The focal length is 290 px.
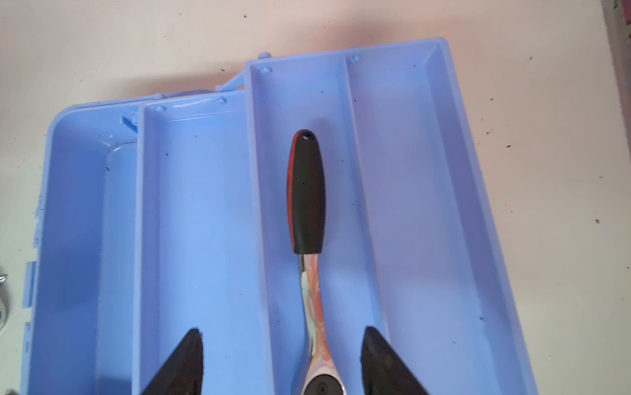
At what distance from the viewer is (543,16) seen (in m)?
0.343

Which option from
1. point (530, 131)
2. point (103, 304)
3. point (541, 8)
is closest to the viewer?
point (103, 304)

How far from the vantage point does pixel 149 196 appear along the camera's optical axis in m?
0.192

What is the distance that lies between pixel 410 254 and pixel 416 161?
5.3cm

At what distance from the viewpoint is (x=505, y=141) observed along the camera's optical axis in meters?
0.314

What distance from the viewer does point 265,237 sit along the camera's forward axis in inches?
6.27

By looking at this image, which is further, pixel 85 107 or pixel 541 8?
pixel 541 8

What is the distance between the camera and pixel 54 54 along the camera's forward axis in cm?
30.1

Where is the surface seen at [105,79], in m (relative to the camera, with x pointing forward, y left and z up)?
(0.299, 0.243, 0.128)

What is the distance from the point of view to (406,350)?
16.8 centimetres

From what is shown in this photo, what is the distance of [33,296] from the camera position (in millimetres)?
191

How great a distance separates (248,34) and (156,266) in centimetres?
25.7

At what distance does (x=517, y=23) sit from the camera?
0.339m

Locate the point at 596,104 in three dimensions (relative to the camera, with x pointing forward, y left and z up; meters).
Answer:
(0.327, -0.276, 0.089)

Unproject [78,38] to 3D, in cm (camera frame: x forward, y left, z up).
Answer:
(30.7, 28.8, 18.1)

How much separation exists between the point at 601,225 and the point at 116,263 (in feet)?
1.488

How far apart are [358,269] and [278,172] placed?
0.231ft

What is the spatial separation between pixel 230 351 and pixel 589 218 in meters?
0.334

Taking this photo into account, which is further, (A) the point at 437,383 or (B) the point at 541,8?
(B) the point at 541,8

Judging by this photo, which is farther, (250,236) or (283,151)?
(250,236)

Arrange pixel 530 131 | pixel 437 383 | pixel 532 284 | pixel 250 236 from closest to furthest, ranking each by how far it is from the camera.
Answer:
pixel 437 383 < pixel 250 236 < pixel 532 284 < pixel 530 131

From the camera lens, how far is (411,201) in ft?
0.598

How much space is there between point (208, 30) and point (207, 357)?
0.315 meters
